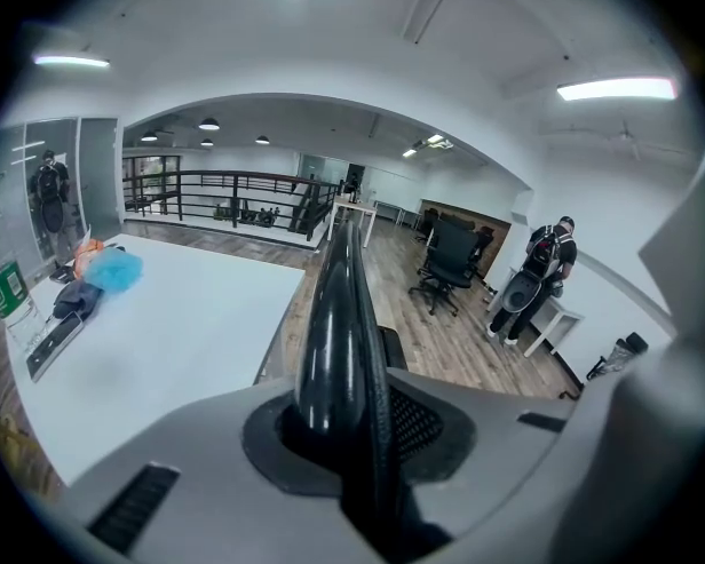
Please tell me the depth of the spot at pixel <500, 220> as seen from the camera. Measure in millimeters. 3127 millimeters
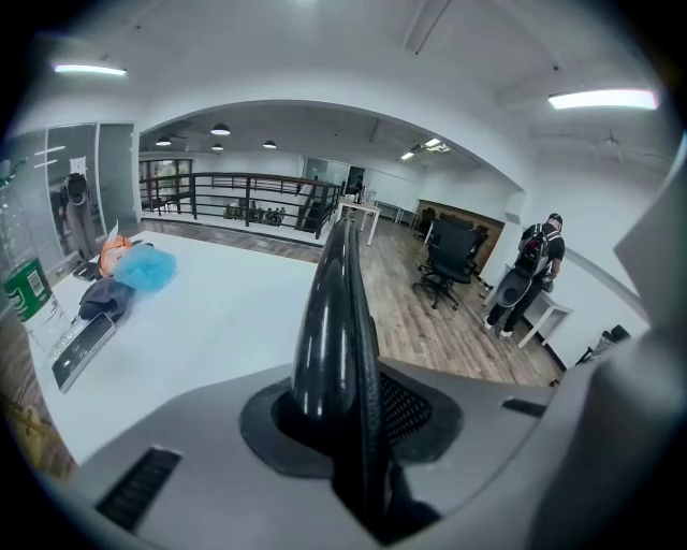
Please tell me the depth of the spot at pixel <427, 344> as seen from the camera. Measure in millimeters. 1348 millimeters
